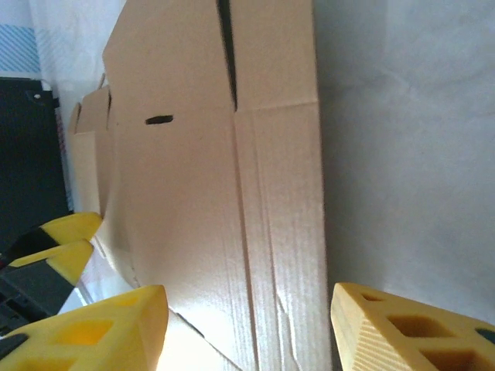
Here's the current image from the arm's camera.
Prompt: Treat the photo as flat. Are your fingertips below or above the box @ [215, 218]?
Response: In the photo, the fingertips are below the box @ [215, 218].

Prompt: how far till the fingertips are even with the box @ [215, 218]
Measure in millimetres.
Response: That'd be 76 mm.

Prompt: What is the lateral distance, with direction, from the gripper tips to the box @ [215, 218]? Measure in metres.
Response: That's 0.018 m to the left.

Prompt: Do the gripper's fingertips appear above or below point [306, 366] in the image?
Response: In the image, the gripper's fingertips are above point [306, 366].

